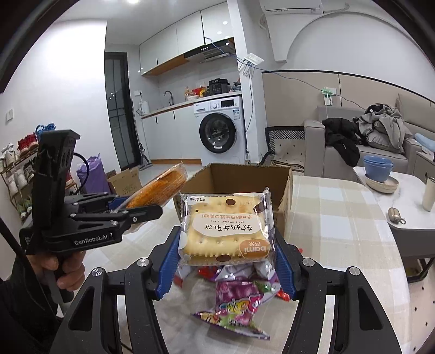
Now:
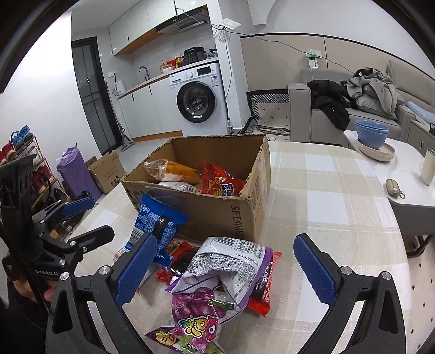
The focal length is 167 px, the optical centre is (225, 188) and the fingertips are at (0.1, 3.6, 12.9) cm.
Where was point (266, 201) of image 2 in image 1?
[288, 221]
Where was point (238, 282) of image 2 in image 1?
[271, 271]
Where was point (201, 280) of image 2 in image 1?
[239, 269]
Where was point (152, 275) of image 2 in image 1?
[192, 272]
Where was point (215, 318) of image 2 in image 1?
[257, 296]
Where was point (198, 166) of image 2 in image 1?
[232, 189]
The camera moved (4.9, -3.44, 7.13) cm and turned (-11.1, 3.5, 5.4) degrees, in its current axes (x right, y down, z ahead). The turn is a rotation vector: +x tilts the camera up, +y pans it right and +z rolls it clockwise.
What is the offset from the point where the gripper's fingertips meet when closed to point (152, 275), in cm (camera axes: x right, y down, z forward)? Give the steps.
Match in image 1: (192, 272)
Lens distortion: too large to triangulate
Depth ~ 22.1 cm
Right of the camera ~ -11.5 cm
Down from the camera ~ 13.8 cm
From the fingertips = (right, down, depth) - fingertips = (-11.5, 13.8, 22.1) - (0.1, 3.6, 12.9) = (-11.6, 10.2, 9.2) cm
Between the fingers? no
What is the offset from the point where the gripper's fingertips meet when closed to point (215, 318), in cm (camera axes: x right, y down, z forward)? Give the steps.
Match in image 1: (257, 296)
Lens distortion: too large to triangulate
Depth ~ 13.3 cm
Right of the camera ~ -1.0 cm
Down from the camera ~ 13.3 cm
From the fingertips = (right, down, depth) - fingertips = (-1.0, 13.3, 13.3) - (0.1, 3.6, 12.9) = (-1.1, 9.7, 0.4) cm
Between the fingers? no
